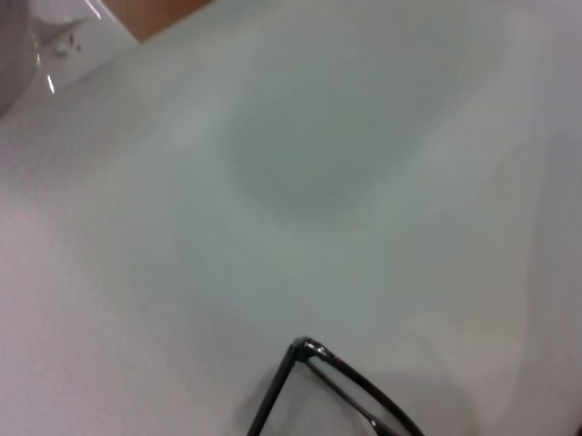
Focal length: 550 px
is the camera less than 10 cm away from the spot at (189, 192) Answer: No.
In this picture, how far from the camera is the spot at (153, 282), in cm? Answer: Approx. 21.9 cm.
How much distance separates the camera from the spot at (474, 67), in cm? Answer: Approx. 28.4 cm.
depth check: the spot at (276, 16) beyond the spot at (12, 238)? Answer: Yes.
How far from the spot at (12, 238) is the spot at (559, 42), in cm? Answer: Approx. 28.9 cm.
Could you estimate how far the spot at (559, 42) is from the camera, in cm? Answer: Approx. 30.6 cm.
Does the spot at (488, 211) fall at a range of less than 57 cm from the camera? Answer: Yes.
